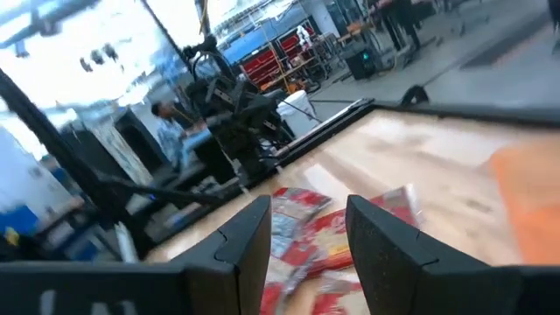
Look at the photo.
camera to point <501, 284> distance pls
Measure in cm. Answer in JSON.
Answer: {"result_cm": 4.0}
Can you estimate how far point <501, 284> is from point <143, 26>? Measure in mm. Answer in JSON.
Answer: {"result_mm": 4687}
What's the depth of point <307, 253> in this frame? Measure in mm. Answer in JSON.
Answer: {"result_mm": 381}
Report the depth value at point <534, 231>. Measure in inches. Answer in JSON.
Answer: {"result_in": 9.7}
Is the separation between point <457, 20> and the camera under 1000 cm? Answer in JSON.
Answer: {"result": true}
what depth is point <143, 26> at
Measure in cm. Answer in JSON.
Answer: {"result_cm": 387.7}
